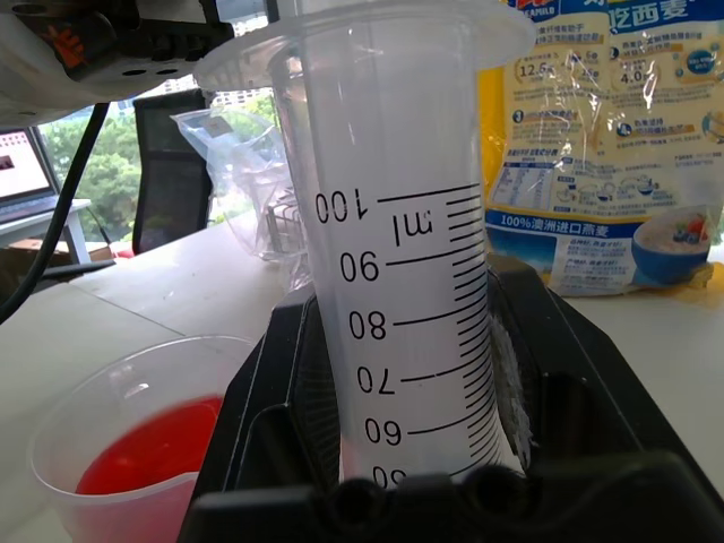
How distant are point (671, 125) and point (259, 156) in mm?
437

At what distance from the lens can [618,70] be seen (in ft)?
1.090

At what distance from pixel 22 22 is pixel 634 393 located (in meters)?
0.165

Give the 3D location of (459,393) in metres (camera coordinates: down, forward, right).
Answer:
(0.021, 0.078, 0.018)

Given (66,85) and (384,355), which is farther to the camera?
(66,85)

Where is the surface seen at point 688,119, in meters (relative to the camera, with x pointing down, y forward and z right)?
(-0.116, 0.336, 0.251)

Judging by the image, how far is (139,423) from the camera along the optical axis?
0.196 meters

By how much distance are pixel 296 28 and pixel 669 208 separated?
359 mm

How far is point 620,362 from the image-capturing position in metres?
0.063

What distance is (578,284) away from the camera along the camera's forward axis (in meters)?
0.366

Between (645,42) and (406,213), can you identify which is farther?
(645,42)

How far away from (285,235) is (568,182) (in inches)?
10.95

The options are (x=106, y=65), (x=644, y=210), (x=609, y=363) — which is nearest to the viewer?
(x=609, y=363)

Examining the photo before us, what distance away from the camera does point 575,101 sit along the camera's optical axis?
337 millimetres

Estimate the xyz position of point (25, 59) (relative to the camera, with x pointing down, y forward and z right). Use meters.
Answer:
(-0.062, 0.130, -0.097)

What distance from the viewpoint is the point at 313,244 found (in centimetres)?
7.7

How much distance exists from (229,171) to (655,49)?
0.464 metres

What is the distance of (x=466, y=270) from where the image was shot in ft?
0.242

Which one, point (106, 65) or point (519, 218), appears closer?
point (106, 65)

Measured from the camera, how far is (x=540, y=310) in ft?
0.227

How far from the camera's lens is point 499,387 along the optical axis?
0.081 metres

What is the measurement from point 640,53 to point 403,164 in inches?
14.52

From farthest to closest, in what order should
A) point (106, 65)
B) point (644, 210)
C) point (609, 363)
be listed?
point (644, 210) > point (106, 65) > point (609, 363)
